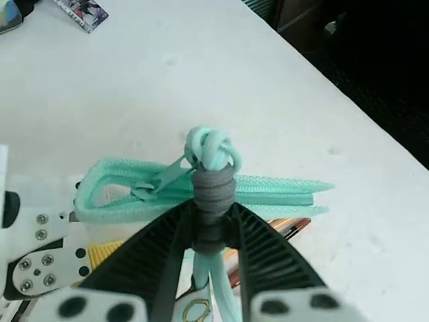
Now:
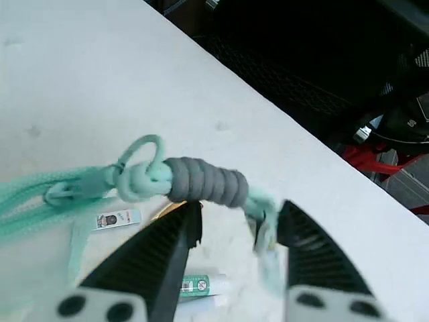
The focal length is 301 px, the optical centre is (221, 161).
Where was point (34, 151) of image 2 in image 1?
[182, 152]
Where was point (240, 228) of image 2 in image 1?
[341, 249]
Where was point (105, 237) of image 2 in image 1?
hidden
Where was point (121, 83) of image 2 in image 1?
[251, 103]
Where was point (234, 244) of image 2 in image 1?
[334, 263]
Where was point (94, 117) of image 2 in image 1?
[227, 130]
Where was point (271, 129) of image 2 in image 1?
[383, 159]
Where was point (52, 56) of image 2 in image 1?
[201, 76]
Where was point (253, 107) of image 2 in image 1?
[367, 135]
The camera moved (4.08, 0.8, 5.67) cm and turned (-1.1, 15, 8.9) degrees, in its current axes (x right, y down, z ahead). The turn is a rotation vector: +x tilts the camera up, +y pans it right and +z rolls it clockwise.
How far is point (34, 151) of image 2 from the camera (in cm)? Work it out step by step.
In image 1: (182, 152)
Lens distortion: small
Without the rotation = (182, 152) rotated by (1.1, -15, -8.9) degrees = (96, 158)
Disparity in x = 96 - 34 = 62 px
Pixels from centre = 96 - 221 = -125 px
Depth = (focal length * move right - pixels from centre * move ahead) / disparity = (301 * 4.08 - (-125) * 5.67) / 62 = (1228.08 - (-708.75)) / 62 = 1936.83 / 62 = 31.2 cm
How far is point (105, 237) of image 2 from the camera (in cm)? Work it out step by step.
In image 1: hidden, so can't triangulate
Depth by eye ≈ 30.9 cm
